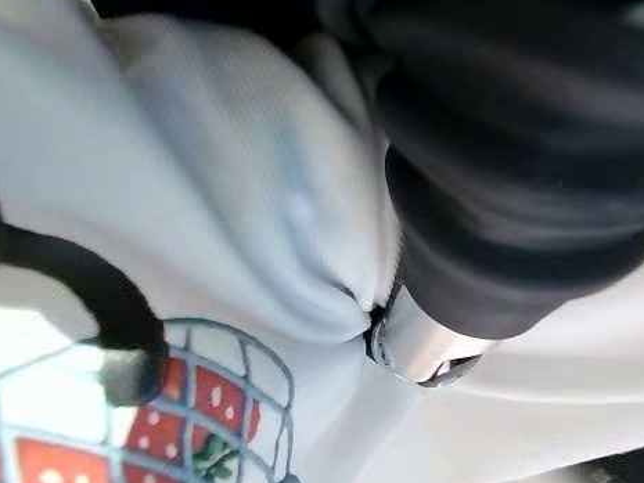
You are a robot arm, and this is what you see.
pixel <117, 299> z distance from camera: 7.9 cm
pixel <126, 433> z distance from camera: 7.6 cm
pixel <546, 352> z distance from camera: 12.6 cm
